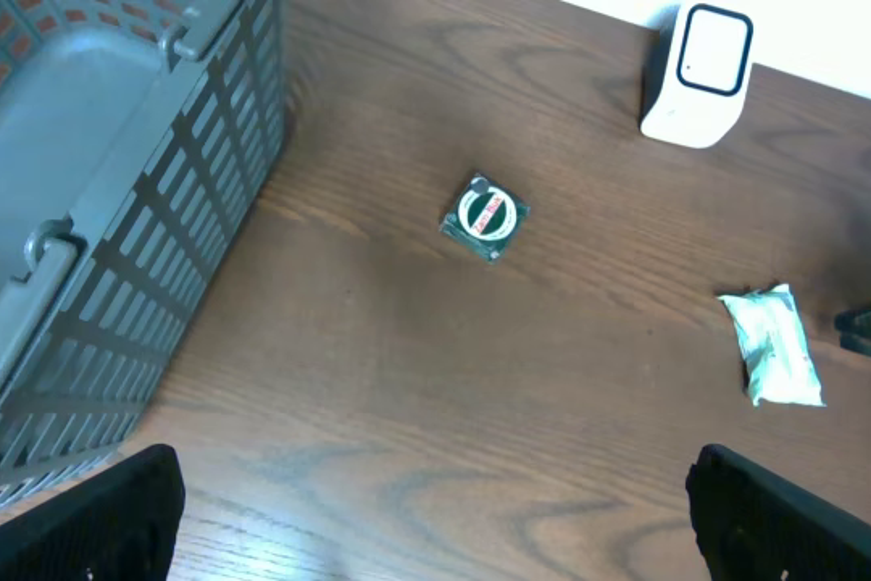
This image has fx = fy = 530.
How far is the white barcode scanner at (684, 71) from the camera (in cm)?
54.1
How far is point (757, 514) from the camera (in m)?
0.07
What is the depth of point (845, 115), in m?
0.62
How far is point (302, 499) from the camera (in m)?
0.43
